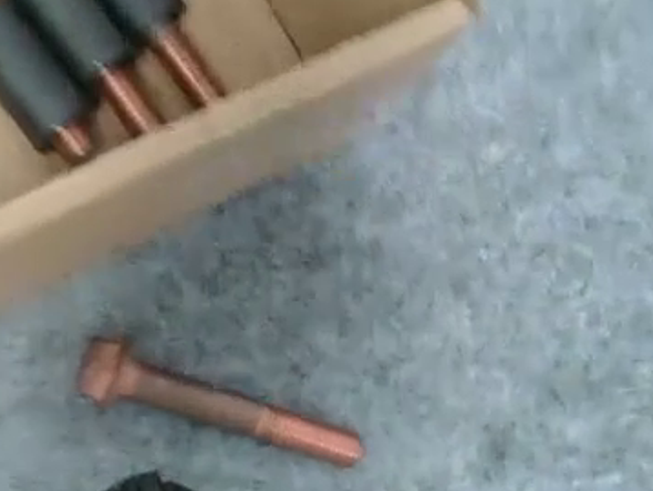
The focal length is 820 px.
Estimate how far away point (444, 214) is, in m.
0.23
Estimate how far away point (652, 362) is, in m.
0.24
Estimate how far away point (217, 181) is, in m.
0.19
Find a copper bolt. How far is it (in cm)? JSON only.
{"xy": [114, 376], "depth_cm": 19.5}
